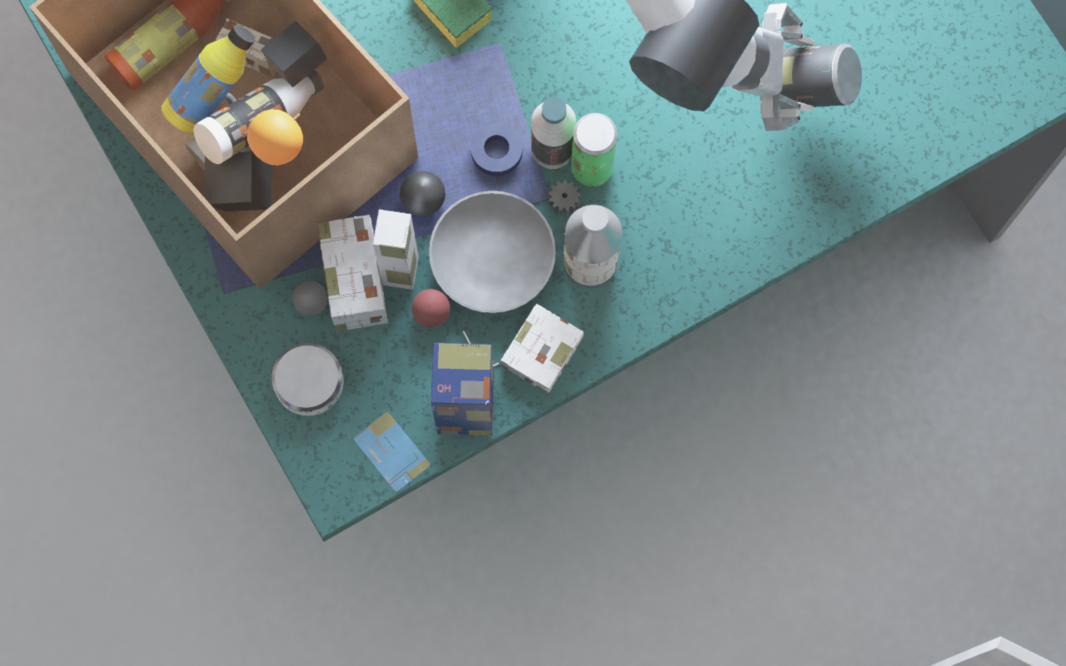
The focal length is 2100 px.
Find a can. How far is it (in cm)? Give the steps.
Pixel: (822, 75)
Edge pixels: (783, 78), (861, 73)
Apparent size = sqrt((861 - 783)**2 + (78 - 73)**2) = 78 px
Actual size ~ 9.6 cm
Distance = focal length * actual size / apparent size = 2100 * 9.6 / 78 = 258.5 cm
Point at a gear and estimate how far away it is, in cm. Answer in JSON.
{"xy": [566, 201], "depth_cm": 261.3}
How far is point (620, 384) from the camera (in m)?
3.249
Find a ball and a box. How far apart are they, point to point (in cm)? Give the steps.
Ball: pixel (422, 193), depth ~ 257.7 cm
Box: pixel (462, 389), depth ~ 238.4 cm
Gap across the image ~ 24.2 cm
Depth gap = 257.7 - 238.4 = 19.3 cm
Total distance = sqrt(gap across the image**2 + depth gap**2) = sqrt(24.2**2 + 19.3**2) = 31.0 cm
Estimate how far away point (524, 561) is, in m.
3.185
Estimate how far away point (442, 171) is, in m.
2.642
